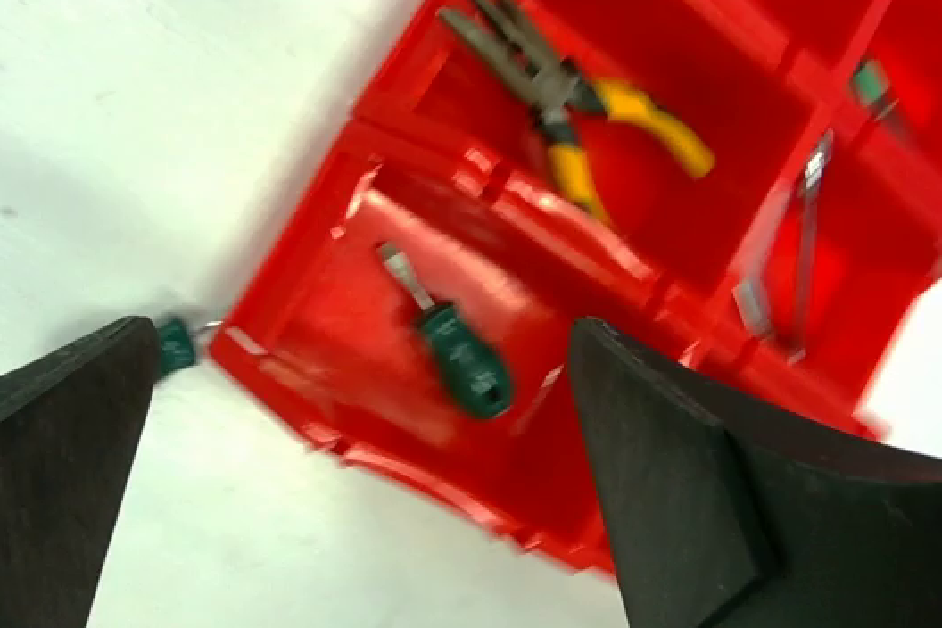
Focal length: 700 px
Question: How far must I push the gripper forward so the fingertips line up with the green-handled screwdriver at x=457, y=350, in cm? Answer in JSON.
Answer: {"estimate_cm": 8.8}

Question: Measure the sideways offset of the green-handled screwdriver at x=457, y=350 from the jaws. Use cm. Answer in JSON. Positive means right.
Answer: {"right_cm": 3.8}

